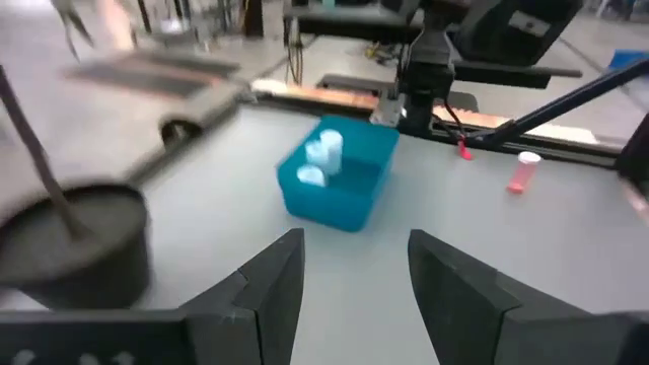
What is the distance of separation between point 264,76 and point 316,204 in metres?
2.997

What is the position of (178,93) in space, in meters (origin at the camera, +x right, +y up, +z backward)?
(-1.264, 0.781, -2.781)

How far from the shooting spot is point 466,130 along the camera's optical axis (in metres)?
0.620

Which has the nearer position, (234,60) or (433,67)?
(433,67)

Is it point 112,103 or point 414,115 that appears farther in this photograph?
point 112,103

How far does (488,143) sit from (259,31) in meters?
4.186

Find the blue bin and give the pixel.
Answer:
(340, 183)

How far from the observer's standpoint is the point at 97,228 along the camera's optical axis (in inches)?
11.35

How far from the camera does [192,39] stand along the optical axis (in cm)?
391.1

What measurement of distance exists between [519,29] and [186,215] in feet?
1.350

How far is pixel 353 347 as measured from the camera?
0.296 metres

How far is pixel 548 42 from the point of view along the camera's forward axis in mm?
260

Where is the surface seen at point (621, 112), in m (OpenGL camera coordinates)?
(2.463, 0.616, -2.724)

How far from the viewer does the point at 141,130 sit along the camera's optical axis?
2.290m

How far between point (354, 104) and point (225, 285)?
664mm

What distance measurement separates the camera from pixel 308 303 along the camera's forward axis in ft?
1.084

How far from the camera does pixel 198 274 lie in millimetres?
354

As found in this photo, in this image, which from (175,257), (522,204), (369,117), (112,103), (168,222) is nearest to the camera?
(175,257)
